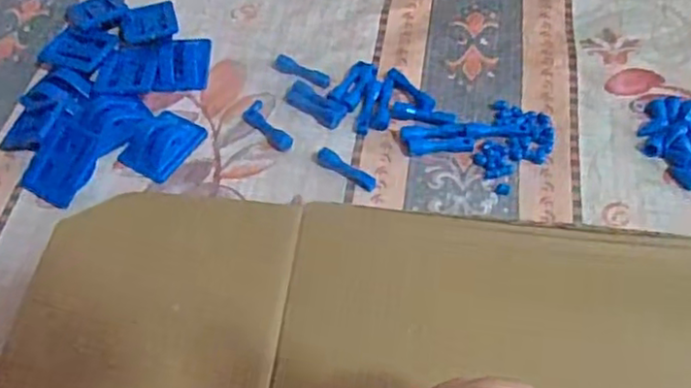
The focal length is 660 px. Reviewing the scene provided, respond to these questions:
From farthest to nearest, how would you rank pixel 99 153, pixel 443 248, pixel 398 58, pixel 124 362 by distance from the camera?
1. pixel 398 58
2. pixel 99 153
3. pixel 443 248
4. pixel 124 362

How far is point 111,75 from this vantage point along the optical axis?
1.353ft

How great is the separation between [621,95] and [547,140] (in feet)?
0.199

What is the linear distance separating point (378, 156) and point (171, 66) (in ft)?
0.489

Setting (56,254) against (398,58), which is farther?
(398,58)

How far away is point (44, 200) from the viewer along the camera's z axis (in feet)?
1.217

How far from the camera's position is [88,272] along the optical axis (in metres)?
0.336

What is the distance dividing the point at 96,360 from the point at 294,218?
11.9 cm

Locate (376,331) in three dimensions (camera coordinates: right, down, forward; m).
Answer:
(0.015, 0.066, 0.320)

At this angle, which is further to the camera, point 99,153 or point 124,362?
point 99,153

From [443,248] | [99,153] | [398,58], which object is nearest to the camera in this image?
[443,248]

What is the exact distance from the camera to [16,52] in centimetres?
44.9

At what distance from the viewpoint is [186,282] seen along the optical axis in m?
0.333

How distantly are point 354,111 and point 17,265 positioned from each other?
0.205 m

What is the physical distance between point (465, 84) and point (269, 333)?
0.198 metres

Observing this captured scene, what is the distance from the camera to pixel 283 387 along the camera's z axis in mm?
304

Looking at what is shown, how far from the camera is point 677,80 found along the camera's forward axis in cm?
40.4

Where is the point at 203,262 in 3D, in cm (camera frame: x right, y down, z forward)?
(-7.3, 3.5, 34.0)

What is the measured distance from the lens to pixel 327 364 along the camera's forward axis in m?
0.310

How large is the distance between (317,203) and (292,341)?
80 mm

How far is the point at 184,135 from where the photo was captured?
0.395 meters

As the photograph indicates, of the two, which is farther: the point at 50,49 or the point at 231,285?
the point at 50,49

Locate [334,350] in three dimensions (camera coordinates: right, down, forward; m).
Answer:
(-0.005, 0.074, 0.314)
